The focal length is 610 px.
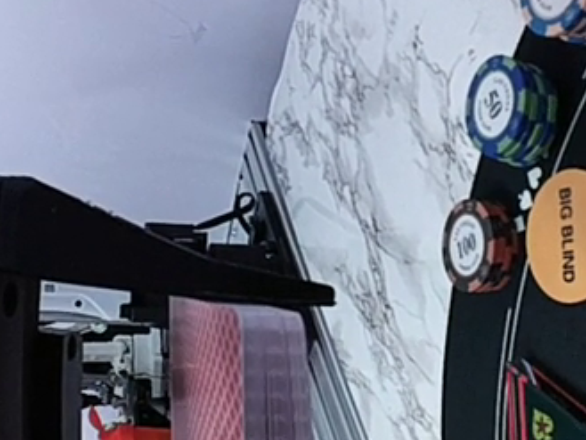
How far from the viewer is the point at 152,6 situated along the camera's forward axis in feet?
1.983

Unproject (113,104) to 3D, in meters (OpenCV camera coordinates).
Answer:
(-0.209, -0.131, 0.683)

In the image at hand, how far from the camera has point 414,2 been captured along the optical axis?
34.1 cm

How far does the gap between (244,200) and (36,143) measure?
269 mm

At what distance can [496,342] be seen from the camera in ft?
0.822

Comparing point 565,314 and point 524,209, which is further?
point 524,209

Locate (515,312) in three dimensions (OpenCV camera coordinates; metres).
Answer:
(0.091, 0.039, 0.240)

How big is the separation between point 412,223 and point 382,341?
0.077 m

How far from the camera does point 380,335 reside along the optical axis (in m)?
0.366

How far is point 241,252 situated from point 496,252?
327 millimetres

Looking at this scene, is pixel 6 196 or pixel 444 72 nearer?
pixel 6 196

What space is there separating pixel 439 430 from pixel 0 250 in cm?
24.1

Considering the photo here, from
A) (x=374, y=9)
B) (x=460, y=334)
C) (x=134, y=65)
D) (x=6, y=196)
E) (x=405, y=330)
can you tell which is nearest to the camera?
(x=6, y=196)

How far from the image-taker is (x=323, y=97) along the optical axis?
0.485 m

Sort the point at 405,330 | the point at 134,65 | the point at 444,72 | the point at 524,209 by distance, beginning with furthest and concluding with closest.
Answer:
the point at 134,65 → the point at 405,330 → the point at 444,72 → the point at 524,209

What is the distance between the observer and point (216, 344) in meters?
0.108

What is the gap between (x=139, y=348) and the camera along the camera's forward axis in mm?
1445

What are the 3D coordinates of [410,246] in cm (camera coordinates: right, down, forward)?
(6.5, 1.5, 33.4)

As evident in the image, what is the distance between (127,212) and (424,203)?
1.839 feet

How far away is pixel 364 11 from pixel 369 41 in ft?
0.092

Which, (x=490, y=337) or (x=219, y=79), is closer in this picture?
(x=490, y=337)

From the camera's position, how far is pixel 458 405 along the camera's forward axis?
27.6 cm

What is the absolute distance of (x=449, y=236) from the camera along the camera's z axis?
0.267m
